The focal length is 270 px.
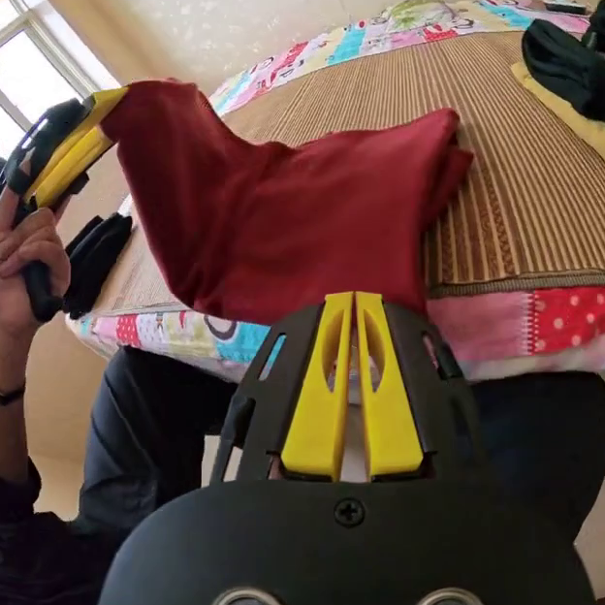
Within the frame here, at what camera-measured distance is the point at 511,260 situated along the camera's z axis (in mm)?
158

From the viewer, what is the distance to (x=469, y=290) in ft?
0.55

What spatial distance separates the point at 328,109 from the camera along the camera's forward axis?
0.43 m

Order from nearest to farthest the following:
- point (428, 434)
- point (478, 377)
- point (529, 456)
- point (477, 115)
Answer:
point (428, 434), point (529, 456), point (478, 377), point (477, 115)

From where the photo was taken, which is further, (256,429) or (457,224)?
(457,224)

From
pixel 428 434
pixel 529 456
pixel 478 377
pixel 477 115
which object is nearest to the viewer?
pixel 428 434

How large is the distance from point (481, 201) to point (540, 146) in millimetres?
119

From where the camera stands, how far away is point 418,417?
0.06 metres

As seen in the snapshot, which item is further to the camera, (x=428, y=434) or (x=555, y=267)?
(x=555, y=267)

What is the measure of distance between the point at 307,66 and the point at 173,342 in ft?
2.91

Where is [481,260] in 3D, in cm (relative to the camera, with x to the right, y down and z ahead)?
(13.2, -3.2, 17.1)

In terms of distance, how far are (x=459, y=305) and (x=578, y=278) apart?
9.3 cm

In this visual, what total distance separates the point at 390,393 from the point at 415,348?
0.02 metres

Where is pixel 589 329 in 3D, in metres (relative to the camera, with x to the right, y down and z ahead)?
(0.193, 0.018, 0.117)

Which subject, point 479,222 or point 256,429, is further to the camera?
point 479,222

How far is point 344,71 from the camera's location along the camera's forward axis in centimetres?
52.3

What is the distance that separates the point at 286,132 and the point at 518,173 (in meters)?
0.41

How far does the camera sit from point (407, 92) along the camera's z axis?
0.35 meters

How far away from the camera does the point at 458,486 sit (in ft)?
0.14

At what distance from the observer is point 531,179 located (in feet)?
0.57

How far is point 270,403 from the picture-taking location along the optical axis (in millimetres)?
74

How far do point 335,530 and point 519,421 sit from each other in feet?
0.60

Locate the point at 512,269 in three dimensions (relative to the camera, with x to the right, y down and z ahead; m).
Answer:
(0.148, -0.025, 0.155)
